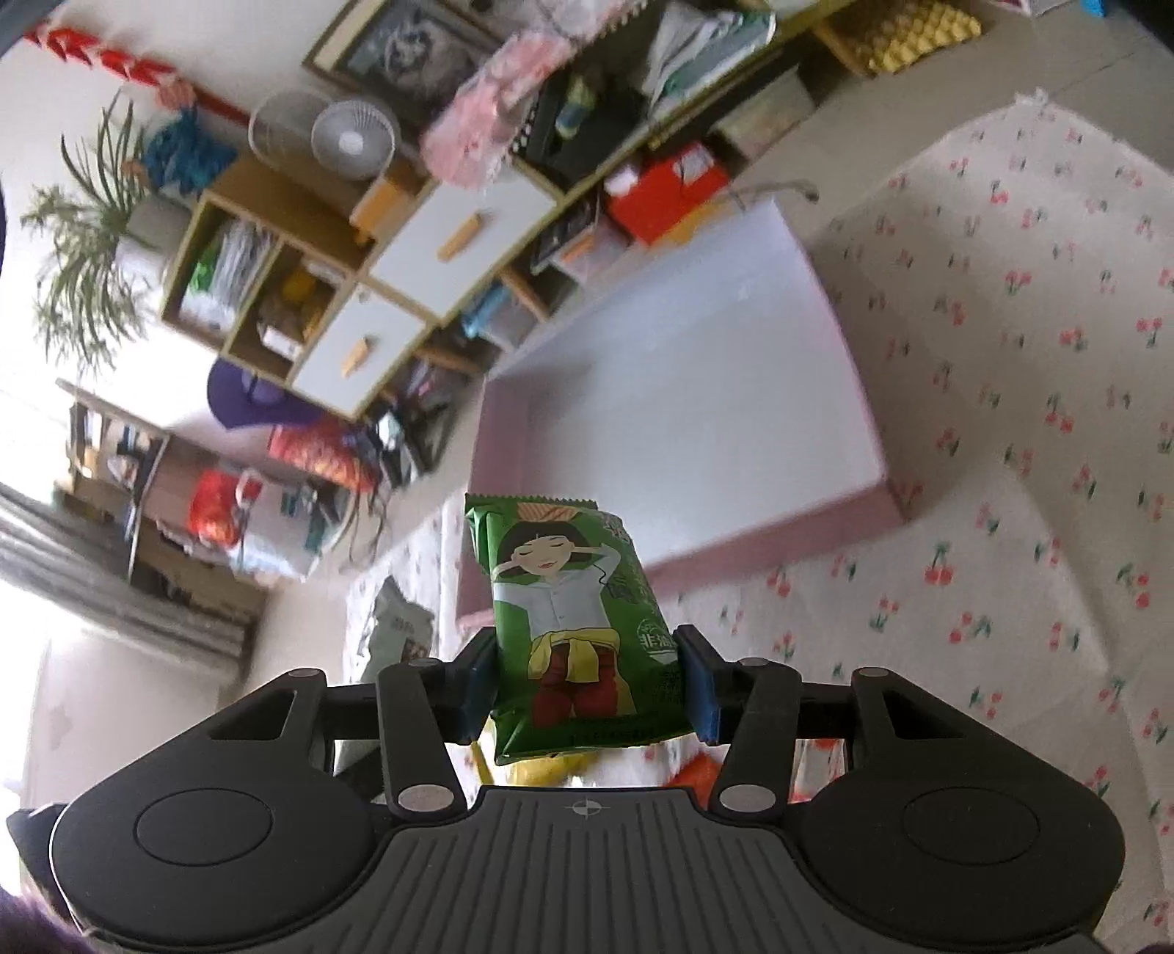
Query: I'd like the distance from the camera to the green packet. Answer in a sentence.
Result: The depth at the green packet is 12.9 cm.
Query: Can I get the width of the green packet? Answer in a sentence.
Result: Measured across, the green packet comes to 4.1 cm.
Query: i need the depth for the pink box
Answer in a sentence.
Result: Along the camera's viewing axis, the pink box is 32.7 cm out.
